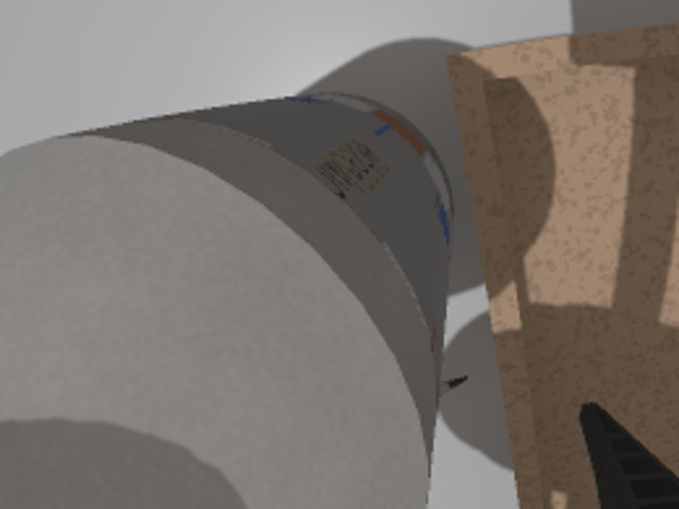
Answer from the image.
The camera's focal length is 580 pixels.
Q1. Is it the bottle at (x=131, y=418) or the point at (x=270, y=66) that's closer to the camera?
A1. the bottle at (x=131, y=418)

Q2. Give me the range from the camera to the point at (x=609, y=176). In cm, please.
A2. 14.4 centimetres

Q3. How do the point at (x=575, y=3) and the point at (x=100, y=123) compare, which is closer to the camera?
A3. the point at (x=575, y=3)

Q4. Is distance camera to the point at (x=116, y=48) smaller than 38 centimetres?
A4. yes

Q5. Calculate the distance from the bottle at (x=131, y=418) to the point at (x=116, y=48). In cm, please.
A5. 15.9 centimetres

Q6. What depth does the camera see the point at (x=351, y=63) at (cm)?
A6. 15.3 centimetres

Q7. Report the point-to-point distance between the point at (x=609, y=176) and the point at (x=575, y=3). In cm, please.
A7. 4.8 centimetres

